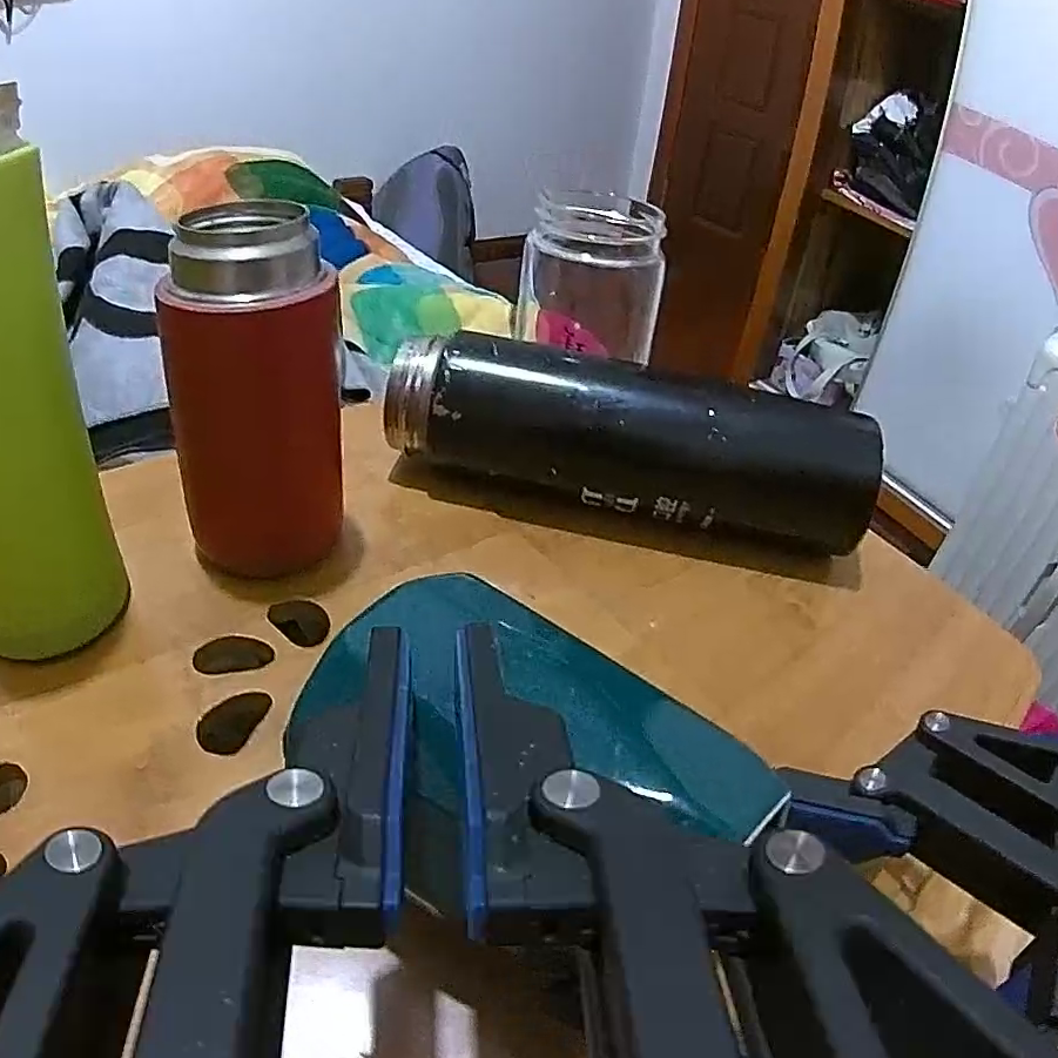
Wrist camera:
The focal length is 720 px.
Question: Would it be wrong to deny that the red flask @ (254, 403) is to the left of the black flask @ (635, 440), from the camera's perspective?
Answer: yes

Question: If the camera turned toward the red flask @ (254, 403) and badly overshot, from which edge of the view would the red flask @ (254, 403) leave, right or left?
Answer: right

